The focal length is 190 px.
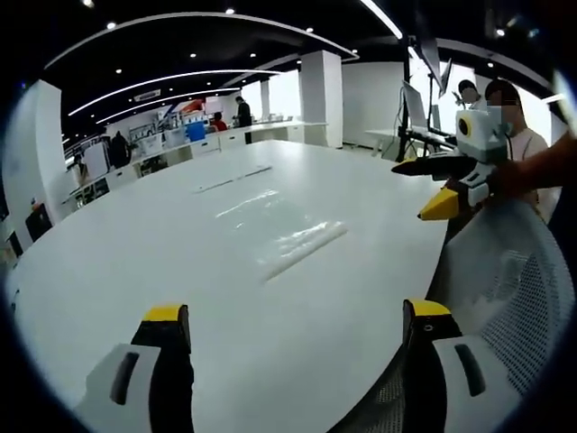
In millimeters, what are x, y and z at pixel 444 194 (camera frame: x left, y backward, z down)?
(-158, -153, -24)

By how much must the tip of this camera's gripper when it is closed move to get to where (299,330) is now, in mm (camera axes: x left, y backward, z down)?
(-9, -48, 66)

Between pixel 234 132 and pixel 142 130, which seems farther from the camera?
pixel 142 130

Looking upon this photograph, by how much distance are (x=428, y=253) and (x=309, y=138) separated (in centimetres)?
413.9

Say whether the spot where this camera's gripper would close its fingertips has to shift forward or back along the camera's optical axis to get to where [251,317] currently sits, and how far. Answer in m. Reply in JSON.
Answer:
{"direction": "forward", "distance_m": 0.063}

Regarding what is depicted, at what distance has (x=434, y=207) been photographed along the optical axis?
153 millimetres

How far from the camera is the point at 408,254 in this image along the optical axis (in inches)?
10.05

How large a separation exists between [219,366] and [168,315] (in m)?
0.107

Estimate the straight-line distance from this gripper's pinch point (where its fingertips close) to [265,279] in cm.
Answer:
12.1

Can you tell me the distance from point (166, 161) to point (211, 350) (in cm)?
479.8

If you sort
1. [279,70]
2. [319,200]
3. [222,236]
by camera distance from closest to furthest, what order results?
[222,236], [319,200], [279,70]

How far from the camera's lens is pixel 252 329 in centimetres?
17.3

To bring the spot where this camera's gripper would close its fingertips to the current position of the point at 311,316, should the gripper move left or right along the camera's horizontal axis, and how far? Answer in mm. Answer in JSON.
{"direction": "right", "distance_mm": 22}

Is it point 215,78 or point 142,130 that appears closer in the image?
point 142,130

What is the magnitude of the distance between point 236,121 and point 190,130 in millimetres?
2412

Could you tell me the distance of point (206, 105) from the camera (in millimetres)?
5623

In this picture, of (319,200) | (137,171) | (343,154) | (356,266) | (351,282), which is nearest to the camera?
(351,282)

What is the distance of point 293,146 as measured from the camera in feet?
3.445

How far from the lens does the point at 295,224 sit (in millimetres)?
348

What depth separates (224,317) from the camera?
0.185m

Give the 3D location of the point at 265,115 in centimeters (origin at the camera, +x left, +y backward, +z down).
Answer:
(98.9, -609.9, -364.2)

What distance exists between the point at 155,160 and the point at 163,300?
4.826 metres

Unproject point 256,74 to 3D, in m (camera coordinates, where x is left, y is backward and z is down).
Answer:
(1.364, -5.539, -5.329)

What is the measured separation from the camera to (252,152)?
97.9 centimetres

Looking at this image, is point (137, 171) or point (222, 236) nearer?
point (222, 236)

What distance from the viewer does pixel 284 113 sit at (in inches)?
219.38

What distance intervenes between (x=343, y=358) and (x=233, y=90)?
27.179 ft
